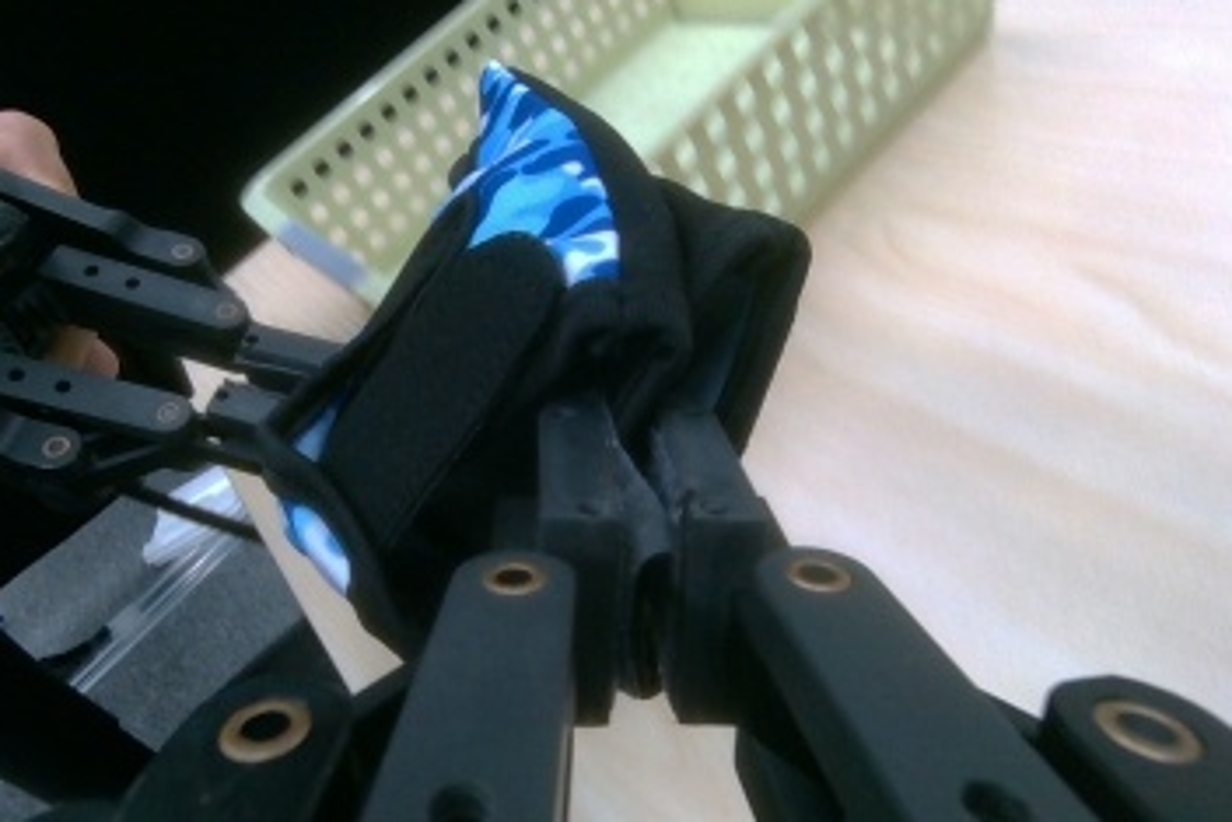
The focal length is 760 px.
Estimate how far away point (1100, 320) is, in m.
0.224
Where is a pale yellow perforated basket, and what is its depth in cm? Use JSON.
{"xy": [754, 78], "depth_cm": 24.8}
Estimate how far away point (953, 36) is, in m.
0.306
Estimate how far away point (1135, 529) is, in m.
0.187
